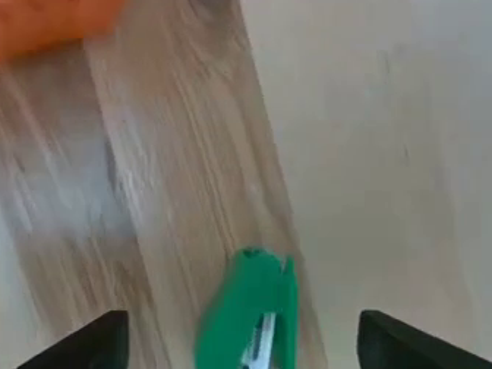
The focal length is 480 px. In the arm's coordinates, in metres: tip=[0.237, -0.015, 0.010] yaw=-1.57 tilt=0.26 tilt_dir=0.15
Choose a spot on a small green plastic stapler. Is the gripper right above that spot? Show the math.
Small green plastic stapler: at (248, 327)
Going straight down, the gripper lands at: (245, 317)
Offset right in the image ≈ 0.000 m
Offset up in the image ≈ -0.002 m
Image right, in the arm's axes = (cos(yaw), sin(yaw)) = (cos(-1.57), sin(-1.57)) = (0.001, -1.000)
Image up, in the arm's axes = (-sin(yaw), cos(yaw)) = (1.000, 0.001)
Move = offset right * image right + offset up * image up = 0.000 * (0.001, -1.000) + (-0.002) * (1.000, 0.001) = (-0.002, 0.000) m
Target = tip + move = (0.237, -0.015) + (-0.002, 0.000) = (0.235, -0.015) m
Length of the move = sqrt((-0.002)^2 + 0.000^2) = 0.002 m
Lined up (within 0.02 m)? 0.002 < 0.02, so yes
